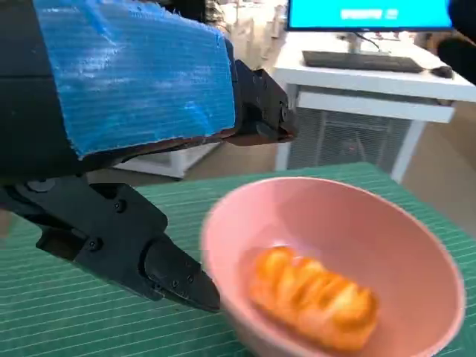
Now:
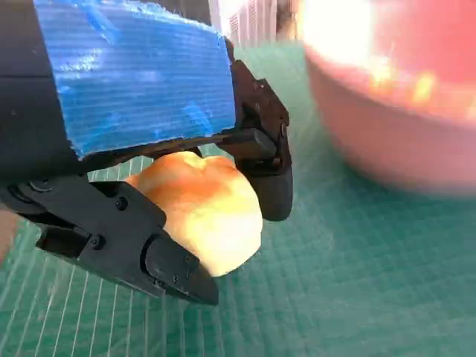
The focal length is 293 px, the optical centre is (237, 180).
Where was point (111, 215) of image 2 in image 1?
on the gripper
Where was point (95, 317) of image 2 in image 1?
out of view
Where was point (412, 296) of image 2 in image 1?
out of view
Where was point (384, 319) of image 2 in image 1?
out of view
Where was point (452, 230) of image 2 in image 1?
out of view
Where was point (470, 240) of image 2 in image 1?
out of view
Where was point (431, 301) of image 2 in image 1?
out of view
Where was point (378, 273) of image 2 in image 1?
out of view
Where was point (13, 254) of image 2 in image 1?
out of view
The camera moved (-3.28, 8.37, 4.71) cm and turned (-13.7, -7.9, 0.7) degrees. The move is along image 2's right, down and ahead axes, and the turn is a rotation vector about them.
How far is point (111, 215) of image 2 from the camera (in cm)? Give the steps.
Match in image 1: it moves with the camera, so can't triangulate
Estimated depth ≈ 7.8 cm
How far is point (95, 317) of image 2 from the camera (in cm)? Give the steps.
Match in image 1: out of view, so can't triangulate
Estimated depth ≈ 16.3 cm
